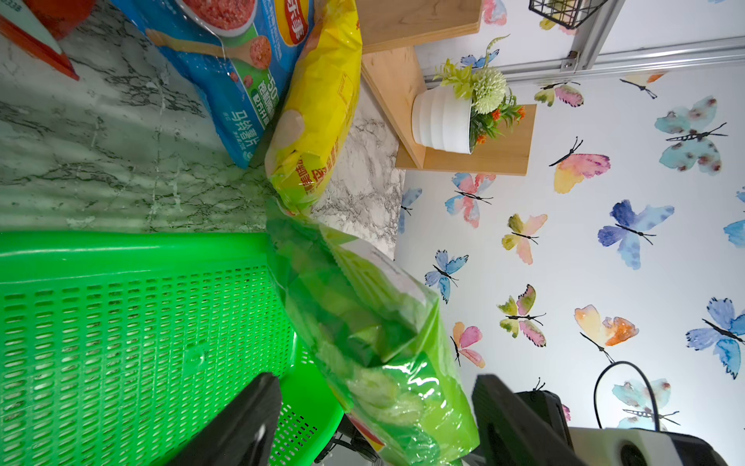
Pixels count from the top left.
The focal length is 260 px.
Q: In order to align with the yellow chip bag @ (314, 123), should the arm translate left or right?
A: Left.
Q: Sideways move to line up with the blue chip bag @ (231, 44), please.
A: Left: 0.103 m.
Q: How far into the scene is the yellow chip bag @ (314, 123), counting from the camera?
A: Approx. 0.244 m.
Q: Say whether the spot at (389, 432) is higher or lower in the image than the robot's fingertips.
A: Lower.
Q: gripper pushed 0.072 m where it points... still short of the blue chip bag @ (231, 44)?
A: Yes.
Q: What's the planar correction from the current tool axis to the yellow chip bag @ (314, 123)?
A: Left: 0.057 m / up: 0.067 m.
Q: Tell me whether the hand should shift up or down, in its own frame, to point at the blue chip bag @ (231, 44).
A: Up.
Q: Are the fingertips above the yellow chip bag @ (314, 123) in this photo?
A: No.
